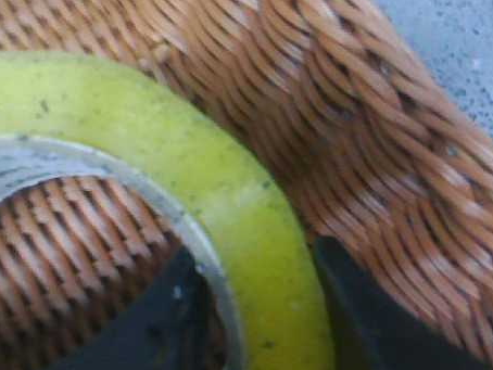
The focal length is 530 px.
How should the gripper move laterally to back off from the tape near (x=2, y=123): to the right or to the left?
Right.
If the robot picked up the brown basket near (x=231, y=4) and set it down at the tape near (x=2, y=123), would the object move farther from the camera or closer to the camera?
Closer.
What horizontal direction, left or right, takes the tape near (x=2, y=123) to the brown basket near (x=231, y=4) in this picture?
Right.
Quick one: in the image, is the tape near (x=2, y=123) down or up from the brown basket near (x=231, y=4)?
Down.
